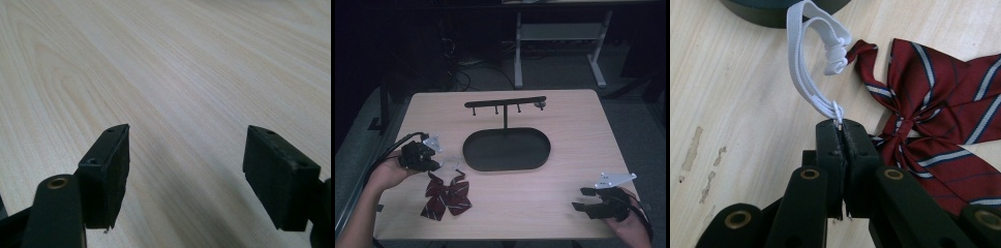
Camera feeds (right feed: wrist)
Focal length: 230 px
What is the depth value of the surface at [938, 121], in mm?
168mm

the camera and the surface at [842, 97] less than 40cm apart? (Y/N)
Y

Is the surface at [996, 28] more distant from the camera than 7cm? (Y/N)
Y

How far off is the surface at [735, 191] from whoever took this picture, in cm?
17.7cm

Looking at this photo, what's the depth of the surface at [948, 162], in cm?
17.2cm

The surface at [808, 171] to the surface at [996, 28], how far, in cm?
18.8cm

